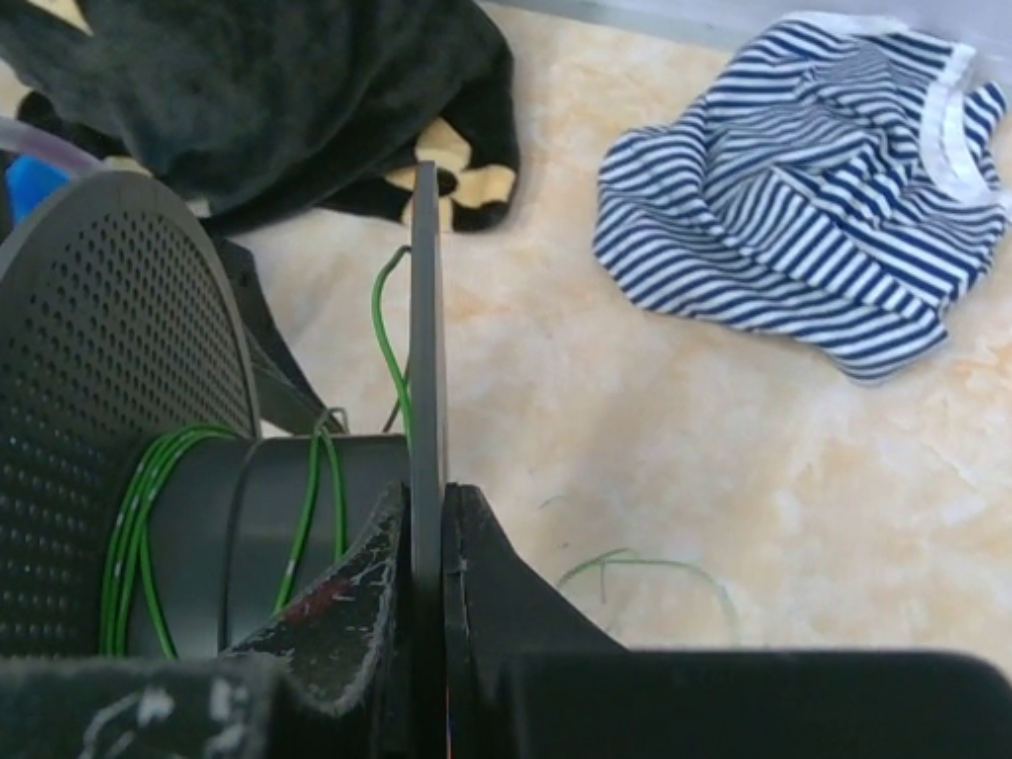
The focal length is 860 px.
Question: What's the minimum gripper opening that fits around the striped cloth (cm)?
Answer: 20.2 centimetres or so.

